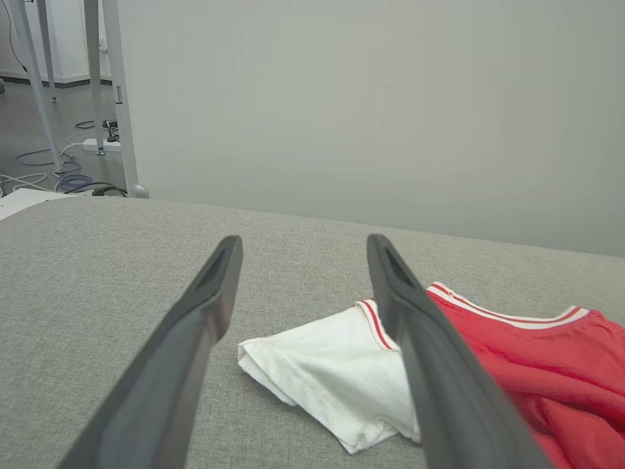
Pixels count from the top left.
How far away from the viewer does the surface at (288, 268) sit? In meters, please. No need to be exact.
0.33 meters.

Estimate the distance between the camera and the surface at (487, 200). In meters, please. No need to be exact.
0.67 meters.

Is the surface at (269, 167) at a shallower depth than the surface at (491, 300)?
No.

